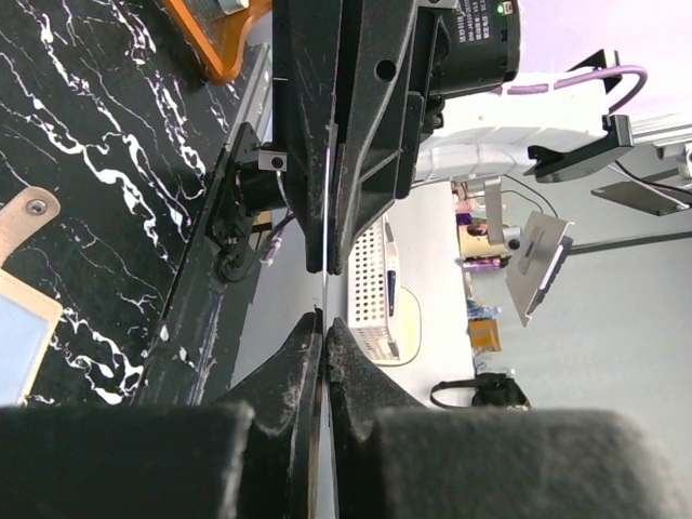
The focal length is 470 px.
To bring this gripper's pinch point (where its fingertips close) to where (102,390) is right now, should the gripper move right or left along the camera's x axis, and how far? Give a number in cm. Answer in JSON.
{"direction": "left", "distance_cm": 16.6}

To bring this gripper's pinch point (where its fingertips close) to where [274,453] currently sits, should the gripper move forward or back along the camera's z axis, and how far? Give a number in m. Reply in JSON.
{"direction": "back", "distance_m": 0.105}

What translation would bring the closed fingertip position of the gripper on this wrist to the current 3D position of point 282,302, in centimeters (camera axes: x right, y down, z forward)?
(-8.1, 4.1, 50.4)

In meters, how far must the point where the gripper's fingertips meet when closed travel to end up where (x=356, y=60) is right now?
0.10

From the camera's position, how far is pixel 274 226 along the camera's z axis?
651 millimetres

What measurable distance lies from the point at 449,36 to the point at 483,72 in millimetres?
30

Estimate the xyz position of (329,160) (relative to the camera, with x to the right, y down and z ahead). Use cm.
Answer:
(-0.6, -3.6, 17.2)

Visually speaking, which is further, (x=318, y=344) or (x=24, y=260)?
(x=24, y=260)

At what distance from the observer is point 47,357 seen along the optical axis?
11.21 inches

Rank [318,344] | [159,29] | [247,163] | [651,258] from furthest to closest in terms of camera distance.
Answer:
[651,258] > [247,163] > [159,29] > [318,344]

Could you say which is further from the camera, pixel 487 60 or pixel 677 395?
pixel 677 395

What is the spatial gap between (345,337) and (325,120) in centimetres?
9.5

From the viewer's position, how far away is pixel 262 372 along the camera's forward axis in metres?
0.09

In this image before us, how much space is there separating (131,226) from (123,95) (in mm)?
115

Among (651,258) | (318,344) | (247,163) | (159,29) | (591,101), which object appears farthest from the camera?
(651,258)

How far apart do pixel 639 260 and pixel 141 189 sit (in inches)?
125.58

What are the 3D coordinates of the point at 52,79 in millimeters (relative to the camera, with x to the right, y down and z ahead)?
(-208, -127, 321)

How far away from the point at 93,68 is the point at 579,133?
1.368ft

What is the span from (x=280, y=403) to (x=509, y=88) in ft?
1.28

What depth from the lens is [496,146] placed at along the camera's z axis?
0.49 m

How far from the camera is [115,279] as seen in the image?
0.35 metres

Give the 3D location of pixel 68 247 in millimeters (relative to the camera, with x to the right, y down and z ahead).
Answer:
(-192, -9, 315)

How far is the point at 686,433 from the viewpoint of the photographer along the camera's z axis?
8.458 ft

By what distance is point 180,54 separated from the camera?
1.602 ft

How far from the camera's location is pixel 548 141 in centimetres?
44.3

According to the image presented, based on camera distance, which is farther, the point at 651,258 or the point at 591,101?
the point at 651,258

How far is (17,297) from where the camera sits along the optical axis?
0.860ft
